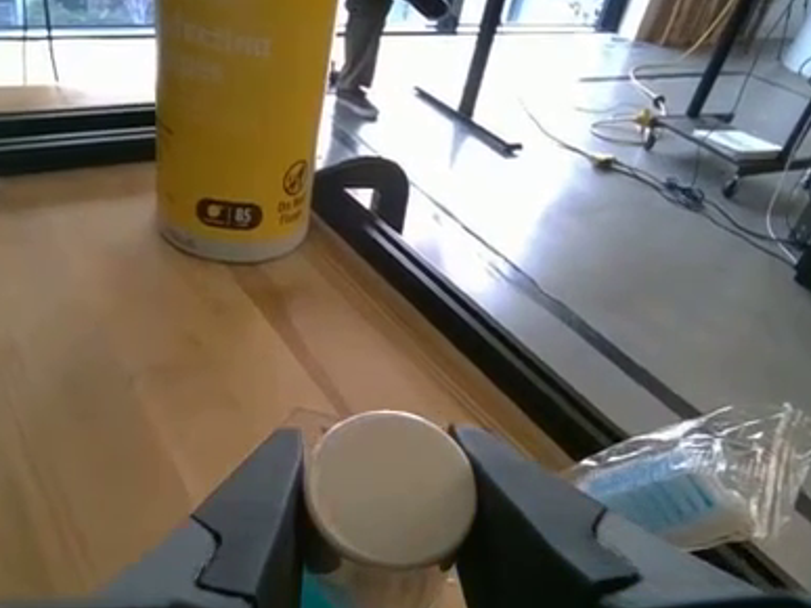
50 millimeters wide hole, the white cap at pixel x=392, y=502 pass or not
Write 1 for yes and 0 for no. 1
